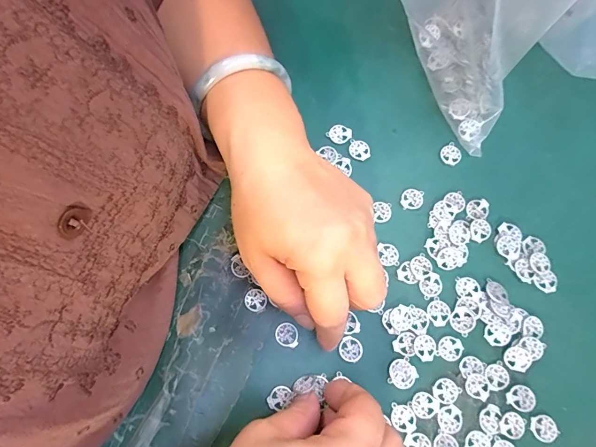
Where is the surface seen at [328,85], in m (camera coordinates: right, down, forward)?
(0.023, -0.108, 0.290)

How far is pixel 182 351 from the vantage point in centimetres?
23.0

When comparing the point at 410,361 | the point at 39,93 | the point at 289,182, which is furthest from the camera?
the point at 410,361

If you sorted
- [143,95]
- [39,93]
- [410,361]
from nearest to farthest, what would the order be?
[39,93] → [143,95] → [410,361]

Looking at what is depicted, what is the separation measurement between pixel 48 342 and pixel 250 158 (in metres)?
0.126

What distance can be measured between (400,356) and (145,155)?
7.68 inches

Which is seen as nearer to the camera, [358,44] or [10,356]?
[10,356]

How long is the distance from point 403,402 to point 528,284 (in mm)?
116

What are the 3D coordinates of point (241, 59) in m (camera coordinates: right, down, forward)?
(-0.033, -0.095, 0.210)

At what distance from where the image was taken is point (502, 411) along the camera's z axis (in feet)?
0.781

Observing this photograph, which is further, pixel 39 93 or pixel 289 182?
pixel 289 182

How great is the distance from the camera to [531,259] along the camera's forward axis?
0.861ft

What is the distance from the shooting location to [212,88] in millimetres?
214

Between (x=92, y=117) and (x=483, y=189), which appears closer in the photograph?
(x=92, y=117)

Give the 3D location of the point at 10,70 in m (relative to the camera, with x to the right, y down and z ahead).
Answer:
(-0.101, -0.054, 0.120)

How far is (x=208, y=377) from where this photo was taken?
228 millimetres

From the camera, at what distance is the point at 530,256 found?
0.263m

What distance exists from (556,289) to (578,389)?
0.062 meters

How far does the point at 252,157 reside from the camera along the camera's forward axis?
0.638 ft

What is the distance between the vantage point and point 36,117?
0.419 ft

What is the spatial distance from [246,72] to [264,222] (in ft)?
0.306

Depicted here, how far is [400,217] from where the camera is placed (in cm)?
26.7

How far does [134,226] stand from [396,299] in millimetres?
172
